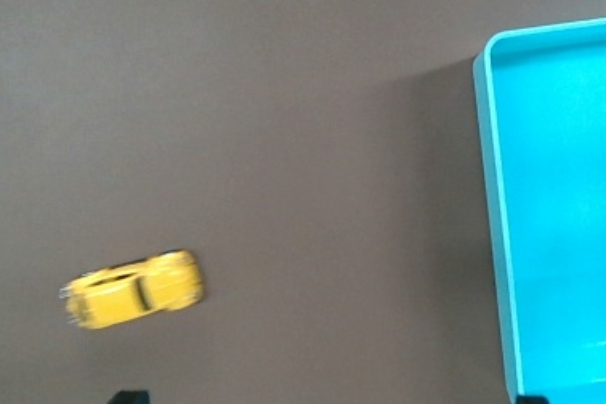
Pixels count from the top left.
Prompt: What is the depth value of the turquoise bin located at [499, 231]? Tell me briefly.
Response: 45.2 cm.

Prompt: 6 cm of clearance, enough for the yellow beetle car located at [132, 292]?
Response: yep

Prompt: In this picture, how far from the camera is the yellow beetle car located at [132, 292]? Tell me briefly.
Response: Somewhere near 50.3 cm.

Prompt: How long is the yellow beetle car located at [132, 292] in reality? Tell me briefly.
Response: Somewhere around 12.0 cm.

